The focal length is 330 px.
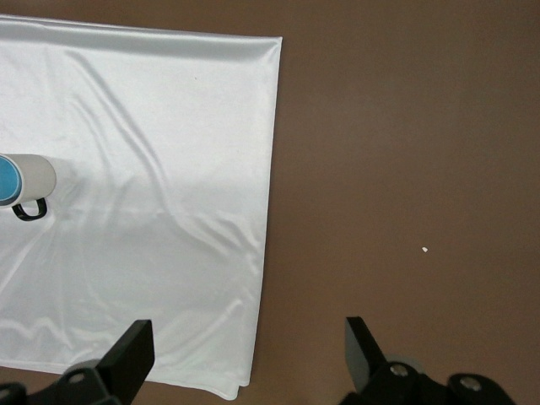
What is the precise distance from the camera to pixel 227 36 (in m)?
0.570

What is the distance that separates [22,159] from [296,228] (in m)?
0.509

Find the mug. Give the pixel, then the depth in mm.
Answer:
(38, 177), 586 mm

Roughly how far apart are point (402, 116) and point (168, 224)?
1.574ft

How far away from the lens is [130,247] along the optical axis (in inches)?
25.51

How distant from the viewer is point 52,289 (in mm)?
672

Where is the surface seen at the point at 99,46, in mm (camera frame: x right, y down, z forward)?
(-311, -284, 585)

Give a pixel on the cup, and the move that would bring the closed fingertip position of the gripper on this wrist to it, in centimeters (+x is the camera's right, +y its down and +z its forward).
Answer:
(7, 181), offset (-43.1, -9.7, 37.6)

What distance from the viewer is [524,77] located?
55.6 cm

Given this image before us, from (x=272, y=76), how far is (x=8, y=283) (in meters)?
0.682

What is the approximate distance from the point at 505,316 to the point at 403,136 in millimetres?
408

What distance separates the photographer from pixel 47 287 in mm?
672

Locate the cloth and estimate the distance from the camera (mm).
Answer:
[152,126], 605 mm

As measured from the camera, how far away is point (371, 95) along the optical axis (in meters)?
0.576

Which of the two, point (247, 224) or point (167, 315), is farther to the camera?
point (167, 315)

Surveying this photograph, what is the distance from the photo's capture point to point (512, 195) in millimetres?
590

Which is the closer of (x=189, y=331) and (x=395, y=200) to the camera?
(x=395, y=200)

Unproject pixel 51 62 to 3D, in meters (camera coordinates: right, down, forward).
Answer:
(-0.406, -0.259, 0.594)

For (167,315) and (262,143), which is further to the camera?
(167,315)

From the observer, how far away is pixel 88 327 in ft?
2.244
